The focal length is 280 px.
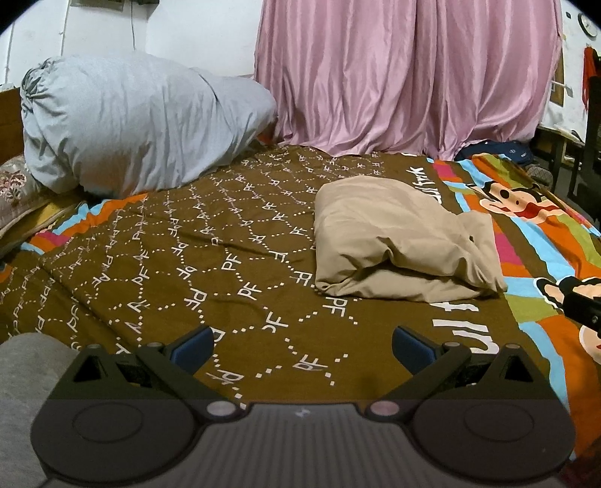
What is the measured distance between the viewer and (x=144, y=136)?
0.60m

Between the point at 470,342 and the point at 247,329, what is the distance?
23.0cm

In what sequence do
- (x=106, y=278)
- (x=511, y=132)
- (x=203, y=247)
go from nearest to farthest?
(x=106, y=278) < (x=203, y=247) < (x=511, y=132)

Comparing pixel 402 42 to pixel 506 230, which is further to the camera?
pixel 402 42

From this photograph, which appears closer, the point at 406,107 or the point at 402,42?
the point at 402,42

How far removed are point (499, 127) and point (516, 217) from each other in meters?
0.97

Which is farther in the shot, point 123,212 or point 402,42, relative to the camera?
point 402,42

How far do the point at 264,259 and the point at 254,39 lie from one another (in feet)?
4.67

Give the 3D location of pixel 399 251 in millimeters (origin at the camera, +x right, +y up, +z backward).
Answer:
(107, 10, -301)

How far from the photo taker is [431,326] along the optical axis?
10.74 inches

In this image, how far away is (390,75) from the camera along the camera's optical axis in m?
1.01

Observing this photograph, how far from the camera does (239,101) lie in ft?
2.87

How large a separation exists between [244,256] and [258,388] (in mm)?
242

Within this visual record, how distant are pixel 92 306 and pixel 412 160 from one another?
1121 mm

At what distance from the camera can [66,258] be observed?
38.0cm

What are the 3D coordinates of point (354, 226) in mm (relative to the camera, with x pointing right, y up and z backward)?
(62, 43, -336)

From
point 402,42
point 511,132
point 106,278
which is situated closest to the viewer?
point 106,278

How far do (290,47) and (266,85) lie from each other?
25.4 centimetres

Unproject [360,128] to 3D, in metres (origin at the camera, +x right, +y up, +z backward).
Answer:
(0.235, 0.548, -1.042)

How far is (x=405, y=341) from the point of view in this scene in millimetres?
121

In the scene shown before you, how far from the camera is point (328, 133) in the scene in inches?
43.37

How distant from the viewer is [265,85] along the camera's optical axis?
1.23 metres

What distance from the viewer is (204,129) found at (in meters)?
0.77
